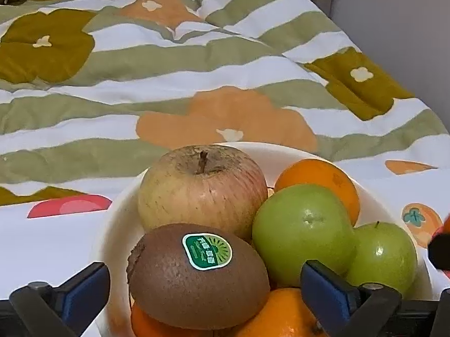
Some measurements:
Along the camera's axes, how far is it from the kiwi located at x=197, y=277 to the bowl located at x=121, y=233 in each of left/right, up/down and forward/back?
1.8 inches left; 0.3 inches up; 2.8 inches forward
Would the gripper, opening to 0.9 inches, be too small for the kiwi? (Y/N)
Y
